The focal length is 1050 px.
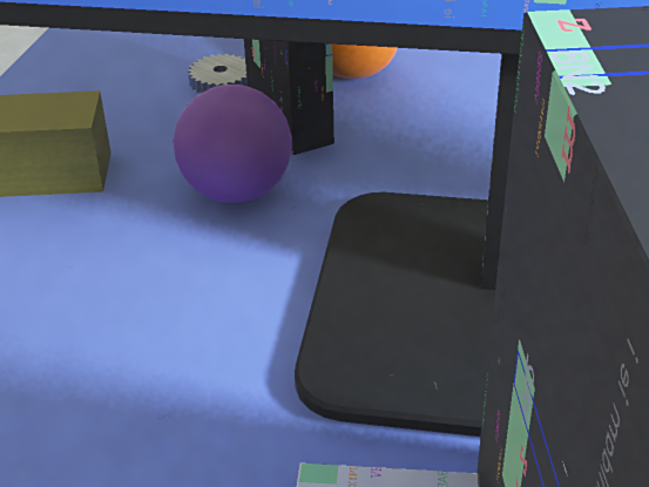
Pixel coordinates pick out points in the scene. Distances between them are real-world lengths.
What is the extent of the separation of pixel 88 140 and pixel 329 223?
14.5 cm

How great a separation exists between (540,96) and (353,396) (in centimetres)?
21.0

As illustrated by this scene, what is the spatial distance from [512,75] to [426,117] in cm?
22.6

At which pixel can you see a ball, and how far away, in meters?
(232, 143), 0.559 meters

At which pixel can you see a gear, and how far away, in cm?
[217,72], 72.0 cm

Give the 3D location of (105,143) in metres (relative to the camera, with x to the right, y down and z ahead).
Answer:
(-0.132, -0.060, 0.630)

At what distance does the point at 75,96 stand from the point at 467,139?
240 millimetres

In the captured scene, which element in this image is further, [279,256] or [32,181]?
[32,181]

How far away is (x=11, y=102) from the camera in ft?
2.01

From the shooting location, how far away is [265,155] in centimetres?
56.7

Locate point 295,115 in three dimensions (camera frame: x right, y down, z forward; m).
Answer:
(-0.018, -0.076, 0.626)

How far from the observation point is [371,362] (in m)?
0.48

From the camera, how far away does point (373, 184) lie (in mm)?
616

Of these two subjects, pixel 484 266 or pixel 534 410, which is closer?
pixel 534 410

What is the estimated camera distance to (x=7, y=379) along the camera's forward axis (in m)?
0.50

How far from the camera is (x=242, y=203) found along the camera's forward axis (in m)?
0.60

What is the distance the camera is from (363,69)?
693 mm

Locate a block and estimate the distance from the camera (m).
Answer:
[29, 144], 0.594 m

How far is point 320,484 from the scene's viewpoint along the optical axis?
41.0 centimetres
